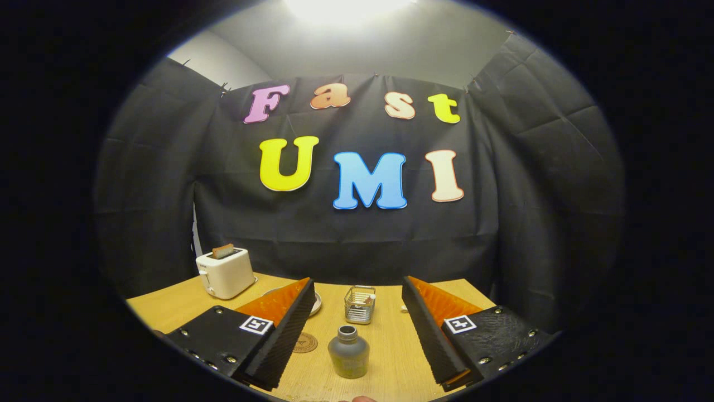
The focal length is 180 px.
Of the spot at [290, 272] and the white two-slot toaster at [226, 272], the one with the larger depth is the spot at [290, 272].
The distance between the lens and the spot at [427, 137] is 83 centimeters.
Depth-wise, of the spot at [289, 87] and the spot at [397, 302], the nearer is the spot at [397, 302].
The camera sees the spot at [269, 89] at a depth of 85 centimeters.
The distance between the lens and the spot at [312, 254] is 79 centimeters.
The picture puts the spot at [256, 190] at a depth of 80 centimeters.
